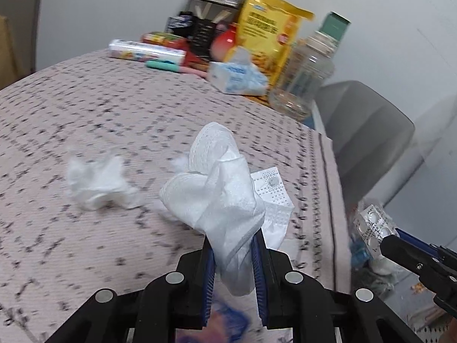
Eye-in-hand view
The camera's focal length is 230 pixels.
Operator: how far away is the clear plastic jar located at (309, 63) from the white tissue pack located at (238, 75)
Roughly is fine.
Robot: 170 millimetres
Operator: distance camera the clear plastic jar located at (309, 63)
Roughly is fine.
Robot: 475 millimetres
